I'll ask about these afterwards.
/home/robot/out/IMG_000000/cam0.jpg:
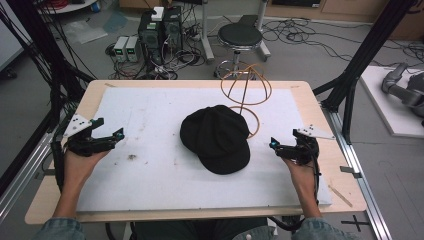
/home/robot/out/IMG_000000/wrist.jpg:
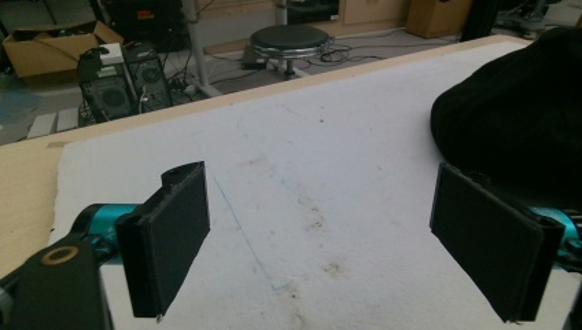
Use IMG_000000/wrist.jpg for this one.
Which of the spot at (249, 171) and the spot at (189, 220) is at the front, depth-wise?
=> The spot at (189, 220)
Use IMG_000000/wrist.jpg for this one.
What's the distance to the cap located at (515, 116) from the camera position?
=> 25.4 centimetres
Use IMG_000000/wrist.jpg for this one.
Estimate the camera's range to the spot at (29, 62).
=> 187.6 centimetres
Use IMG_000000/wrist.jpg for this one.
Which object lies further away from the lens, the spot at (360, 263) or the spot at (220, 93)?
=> The spot at (220, 93)
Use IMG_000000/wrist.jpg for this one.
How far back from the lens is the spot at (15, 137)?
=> 149.1 centimetres
